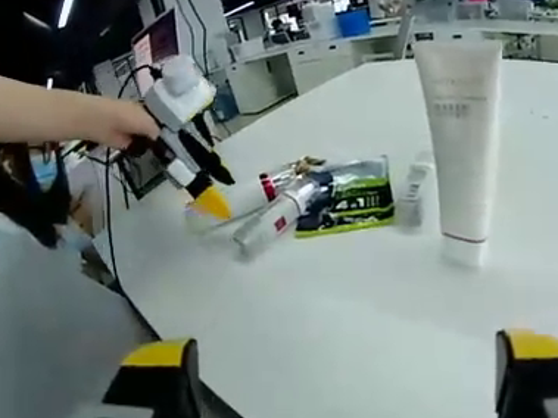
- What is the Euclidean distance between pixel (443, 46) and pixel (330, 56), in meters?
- 2.802 meters
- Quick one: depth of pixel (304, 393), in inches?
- 7.7 inches
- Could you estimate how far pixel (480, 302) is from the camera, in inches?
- 7.7 inches
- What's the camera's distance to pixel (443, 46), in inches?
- 6.1 inches
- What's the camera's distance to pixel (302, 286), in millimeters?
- 288 millimeters
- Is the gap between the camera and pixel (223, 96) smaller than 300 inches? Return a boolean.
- true
